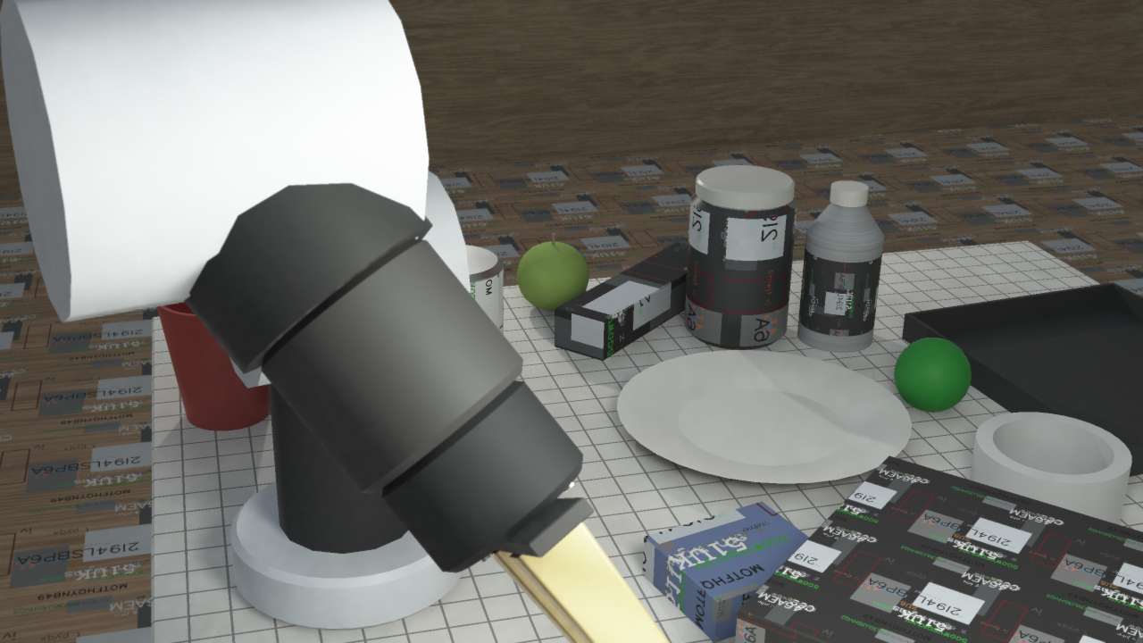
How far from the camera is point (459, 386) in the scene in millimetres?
445

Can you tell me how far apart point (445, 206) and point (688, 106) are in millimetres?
3998

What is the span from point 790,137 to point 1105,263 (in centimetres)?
136.5

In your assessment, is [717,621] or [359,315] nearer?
[359,315]

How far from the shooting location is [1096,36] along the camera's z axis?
5.043 meters

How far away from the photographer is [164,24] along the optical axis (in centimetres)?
42.7

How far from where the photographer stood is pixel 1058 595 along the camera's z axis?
0.681 metres

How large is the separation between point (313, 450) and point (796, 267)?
0.678 m

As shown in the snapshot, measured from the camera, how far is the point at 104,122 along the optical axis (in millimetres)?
407

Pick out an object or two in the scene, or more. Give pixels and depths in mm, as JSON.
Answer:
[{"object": "tray", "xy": [1054, 354], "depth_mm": 1142}, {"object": "bottle", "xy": [841, 273], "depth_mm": 1119}]

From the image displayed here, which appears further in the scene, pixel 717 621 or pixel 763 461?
pixel 763 461

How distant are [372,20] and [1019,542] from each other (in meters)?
0.460

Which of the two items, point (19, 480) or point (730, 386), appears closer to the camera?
point (730, 386)

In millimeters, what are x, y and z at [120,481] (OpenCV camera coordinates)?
(-848, 302, 2591)

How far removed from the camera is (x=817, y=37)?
4708 millimetres

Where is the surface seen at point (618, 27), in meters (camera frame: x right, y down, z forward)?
(0.153, -0.959, 4.481)

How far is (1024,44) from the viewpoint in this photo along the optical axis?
496.5cm

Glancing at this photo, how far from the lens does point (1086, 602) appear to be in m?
0.676
